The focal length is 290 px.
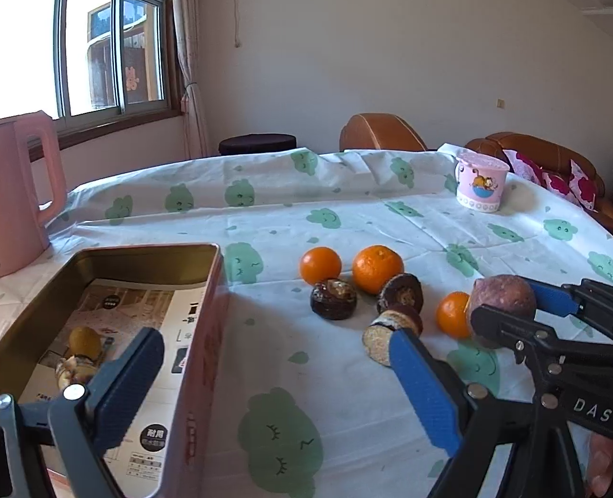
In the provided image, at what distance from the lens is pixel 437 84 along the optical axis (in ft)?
6.92

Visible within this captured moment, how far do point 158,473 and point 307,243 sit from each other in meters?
0.26

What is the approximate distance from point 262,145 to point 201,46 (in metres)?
1.22

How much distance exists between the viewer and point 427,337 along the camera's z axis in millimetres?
200

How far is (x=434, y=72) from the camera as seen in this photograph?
2057 mm

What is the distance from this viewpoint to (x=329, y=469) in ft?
0.38

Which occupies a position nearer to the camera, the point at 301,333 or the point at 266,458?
the point at 266,458

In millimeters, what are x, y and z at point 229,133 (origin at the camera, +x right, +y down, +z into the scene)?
(-665, -1031, 2370)

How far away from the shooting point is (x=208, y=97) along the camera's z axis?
221.2 cm

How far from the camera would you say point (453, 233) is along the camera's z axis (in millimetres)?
354

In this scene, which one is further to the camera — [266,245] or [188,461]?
[266,245]

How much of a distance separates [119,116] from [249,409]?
1.85 metres

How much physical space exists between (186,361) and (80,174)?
1.44m

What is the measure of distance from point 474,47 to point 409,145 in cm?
184.2

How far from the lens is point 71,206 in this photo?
1.148ft

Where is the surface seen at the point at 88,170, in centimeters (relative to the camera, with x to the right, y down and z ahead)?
(-107.1, -40.0, 111.0)

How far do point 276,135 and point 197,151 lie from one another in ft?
2.15

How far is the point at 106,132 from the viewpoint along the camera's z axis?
120.3cm

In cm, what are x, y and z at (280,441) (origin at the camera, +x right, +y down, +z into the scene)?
(-1.1, 10.3, 13.1)

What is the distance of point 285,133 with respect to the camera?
7.840 feet

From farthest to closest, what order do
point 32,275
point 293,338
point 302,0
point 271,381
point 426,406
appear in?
point 302,0
point 32,275
point 293,338
point 271,381
point 426,406

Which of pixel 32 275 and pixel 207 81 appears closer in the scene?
pixel 32 275

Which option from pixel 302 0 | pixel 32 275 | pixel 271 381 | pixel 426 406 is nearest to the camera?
pixel 426 406
